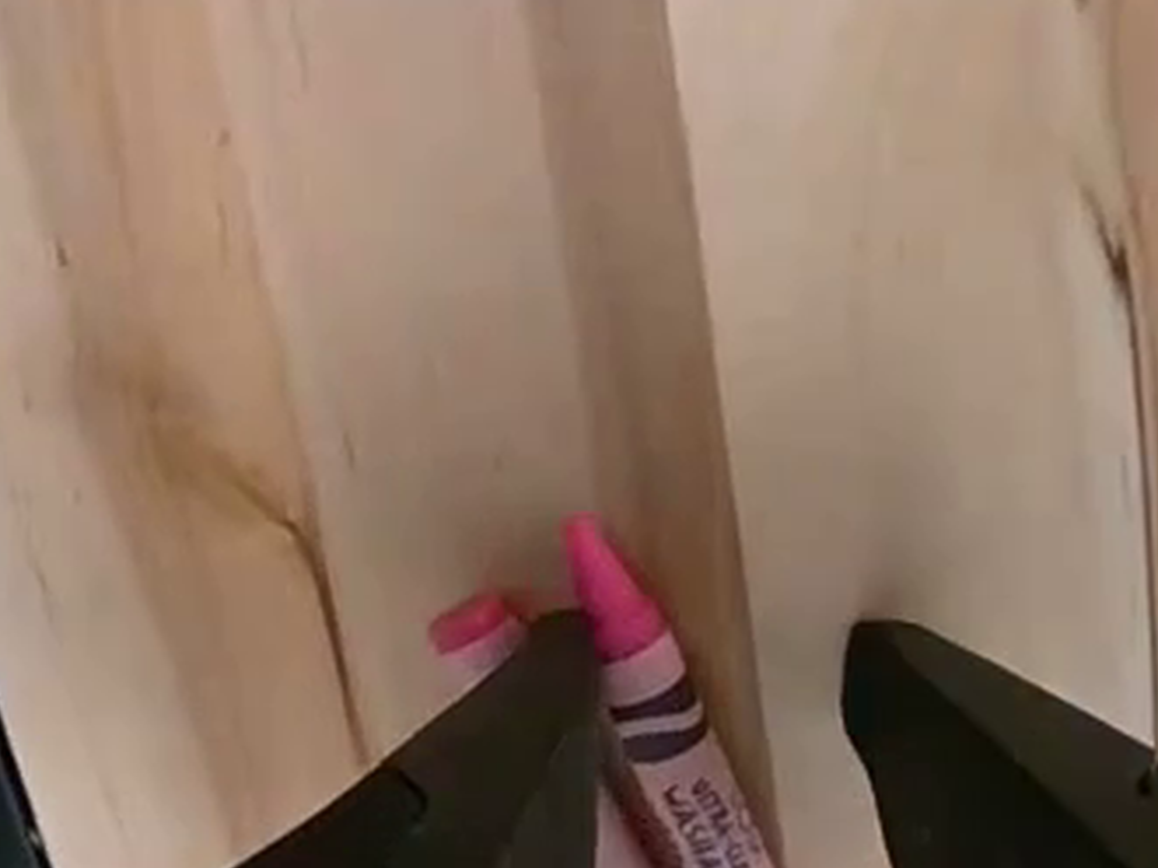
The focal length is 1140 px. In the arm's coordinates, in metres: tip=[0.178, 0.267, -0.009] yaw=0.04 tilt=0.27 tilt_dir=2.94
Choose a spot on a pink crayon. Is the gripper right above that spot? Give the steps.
Pink crayon: pixel (694, 820)
Where the gripper would land: (754, 661)
Gap right in the picture: about -0.005 m
Gap up in the picture: about -0.014 m
Picture right, in the arm's axes = (cos(yaw), sin(yaw)) = (cos(0.04), sin(0.04)) = (0.999, 0.040)
Picture up, in the arm's axes = (-sin(yaw), cos(yaw)) = (-0.040, 0.999)
Move = gap right * picture right + gap up * picture up = -0.005 * (0.999, 0.040) + (-0.014) * (-0.040, 0.999) = (-0.004, -0.014) m
Target = tip + move = (0.178, 0.267) + (-0.004, -0.014) = (0.174, 0.253) m
Distance to move = sqrt((-0.004)^2 + (-0.014)^2) = 0.015 m
Lined up (within 0.02 m)? 0.015 < 0.02, so yes
